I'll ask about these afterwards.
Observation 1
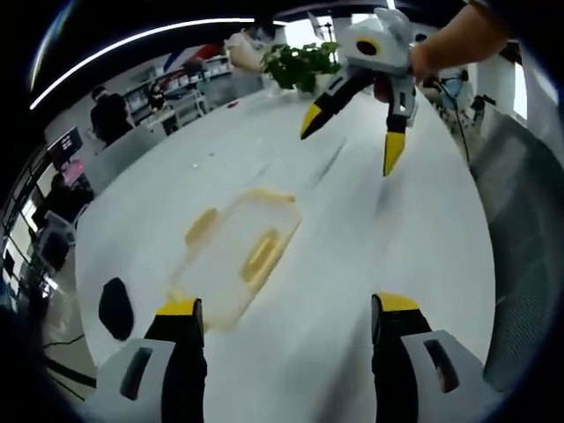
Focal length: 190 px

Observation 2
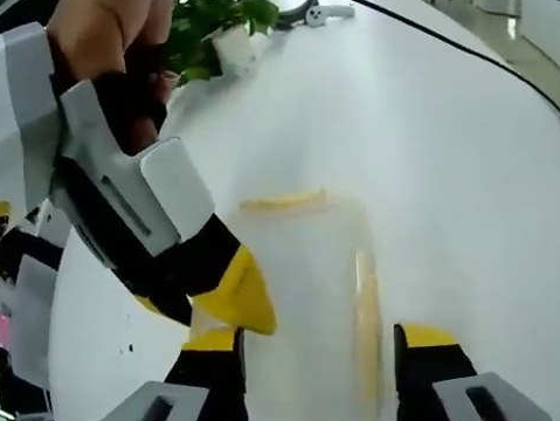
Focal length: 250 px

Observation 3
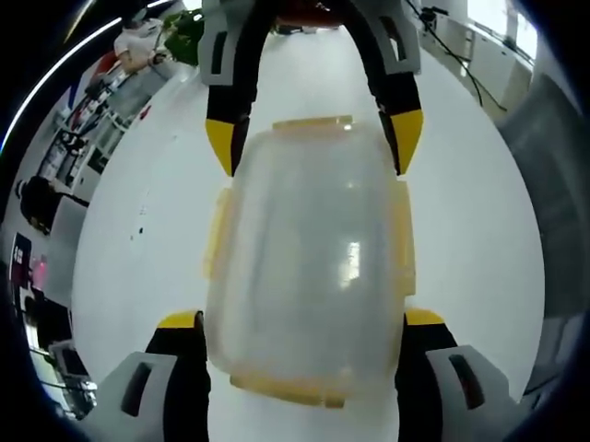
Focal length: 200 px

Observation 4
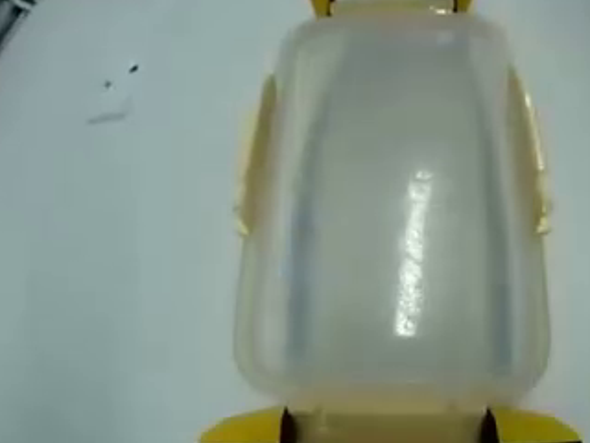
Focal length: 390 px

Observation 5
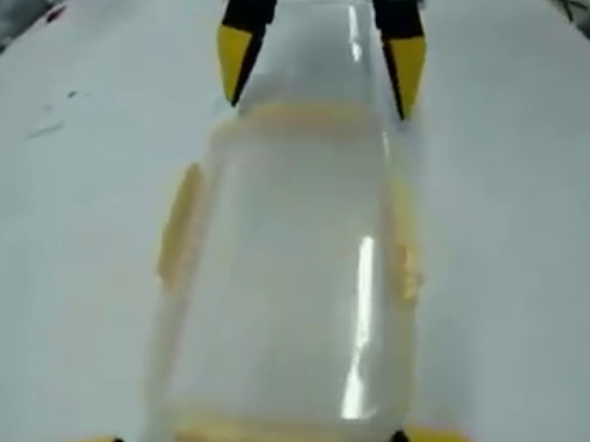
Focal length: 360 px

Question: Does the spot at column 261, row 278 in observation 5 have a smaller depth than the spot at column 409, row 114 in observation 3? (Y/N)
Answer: N

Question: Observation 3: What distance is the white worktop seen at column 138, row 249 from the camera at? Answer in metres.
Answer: approx. 0.230 metres

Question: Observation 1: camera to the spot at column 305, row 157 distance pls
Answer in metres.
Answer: approx. 0.342 metres

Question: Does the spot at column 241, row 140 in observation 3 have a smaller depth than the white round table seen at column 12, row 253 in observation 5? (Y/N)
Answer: Y

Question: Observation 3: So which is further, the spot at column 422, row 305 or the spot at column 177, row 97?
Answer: the spot at column 177, row 97

